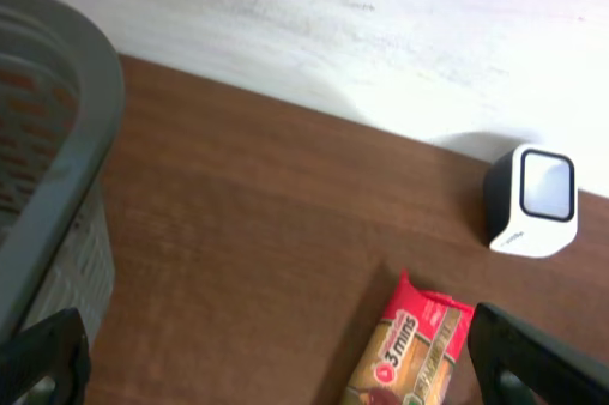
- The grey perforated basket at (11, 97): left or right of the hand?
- Left
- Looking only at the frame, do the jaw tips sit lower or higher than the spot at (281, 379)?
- Higher
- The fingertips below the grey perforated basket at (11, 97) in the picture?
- Yes
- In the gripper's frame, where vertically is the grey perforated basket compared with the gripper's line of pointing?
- 0.017 m up
